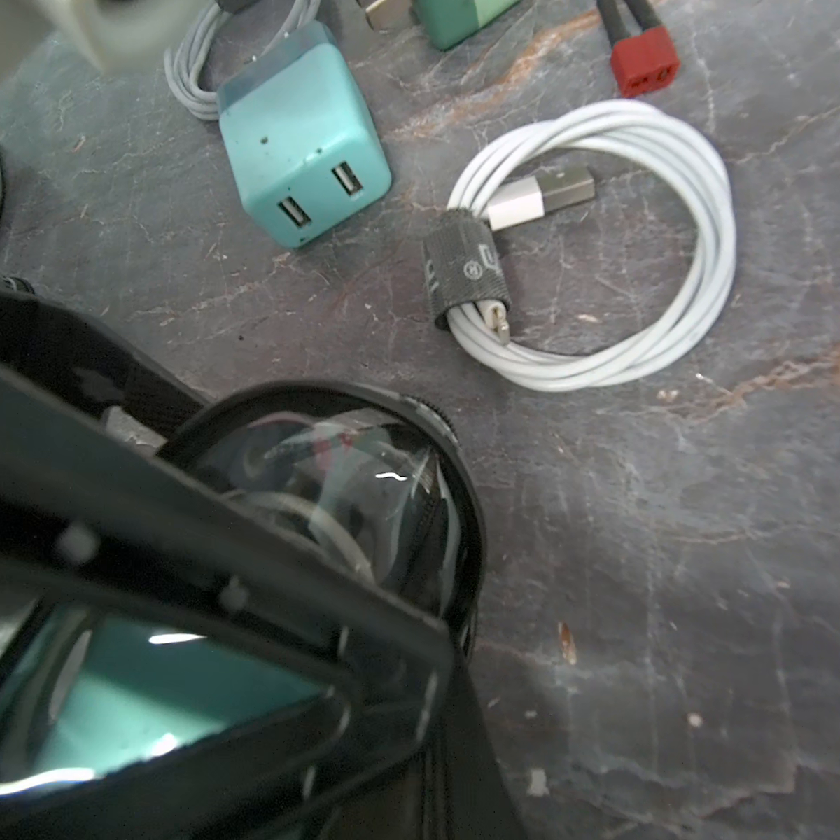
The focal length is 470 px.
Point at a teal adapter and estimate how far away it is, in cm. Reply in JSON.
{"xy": [299, 129], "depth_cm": 12.7}
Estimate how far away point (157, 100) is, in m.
0.20
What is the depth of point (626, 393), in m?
0.11
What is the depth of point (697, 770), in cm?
8.5
